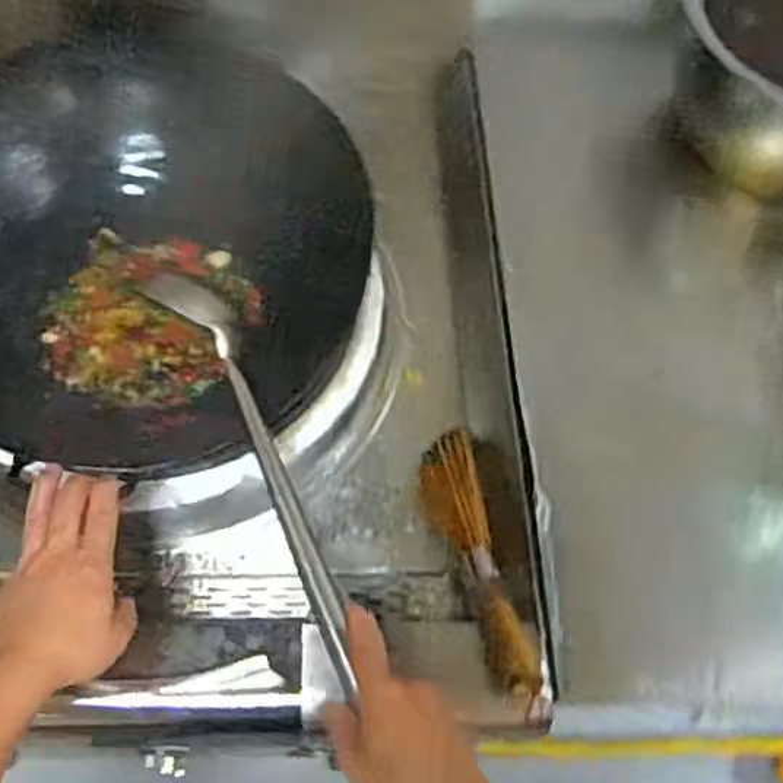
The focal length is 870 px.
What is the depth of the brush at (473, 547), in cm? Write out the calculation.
Edges: (444, 432), (527, 697)
Actual size across the line of sight ~ 22.7 cm
Size in pixels = sqrt((527 - 444)**2 + (697 - 432)**2) = 278 px
Distance = focal length * actual size / size in pixels = 870 * 22.7 / 278 = 71.0 cm
